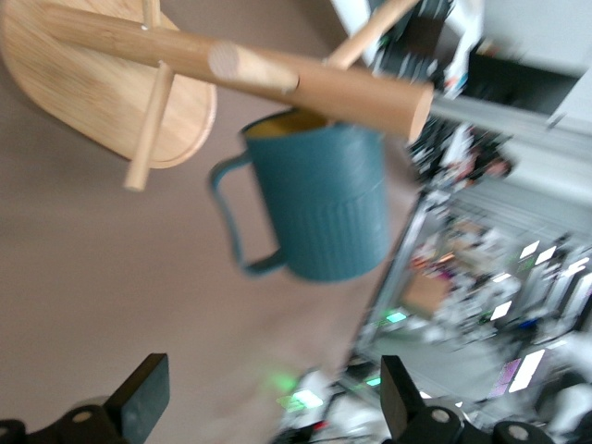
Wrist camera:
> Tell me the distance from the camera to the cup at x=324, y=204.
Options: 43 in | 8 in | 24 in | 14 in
8 in
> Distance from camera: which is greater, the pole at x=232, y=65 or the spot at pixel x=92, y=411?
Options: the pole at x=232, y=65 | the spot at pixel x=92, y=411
the pole at x=232, y=65
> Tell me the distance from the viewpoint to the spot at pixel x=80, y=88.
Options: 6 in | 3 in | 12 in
12 in
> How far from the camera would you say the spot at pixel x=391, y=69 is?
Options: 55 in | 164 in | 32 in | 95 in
32 in
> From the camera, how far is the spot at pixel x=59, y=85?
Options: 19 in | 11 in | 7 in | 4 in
11 in
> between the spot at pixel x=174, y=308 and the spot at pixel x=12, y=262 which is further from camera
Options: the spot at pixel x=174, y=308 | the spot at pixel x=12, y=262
the spot at pixel x=174, y=308
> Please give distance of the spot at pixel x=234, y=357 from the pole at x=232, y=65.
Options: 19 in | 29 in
29 in
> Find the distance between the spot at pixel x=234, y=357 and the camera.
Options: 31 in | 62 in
31 in
